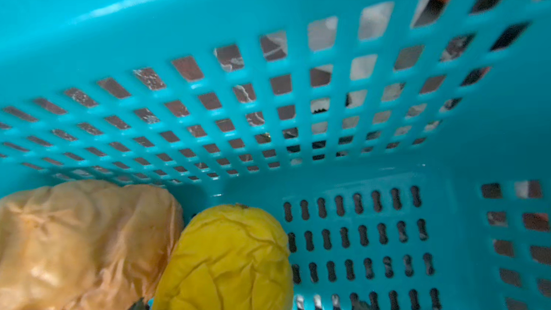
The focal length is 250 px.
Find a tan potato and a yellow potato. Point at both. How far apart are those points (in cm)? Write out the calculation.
Tan potato: pixel (52, 257), depth ≈ 8.4 cm
Yellow potato: pixel (225, 292), depth ≈ 9.1 cm
Difference in the image plane ≈ 5.9 cm
Depth difference = 9.1 - 8.4 = 0.7 cm
Total distance = √(difference in the image plane² + depth difference²) = √(5.9² + 0.7²) = 5.9 cm
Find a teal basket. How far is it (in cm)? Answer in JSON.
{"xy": [244, 11], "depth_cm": 4.7}
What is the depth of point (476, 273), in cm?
11.1
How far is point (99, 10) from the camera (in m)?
0.046
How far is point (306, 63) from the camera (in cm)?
6.1
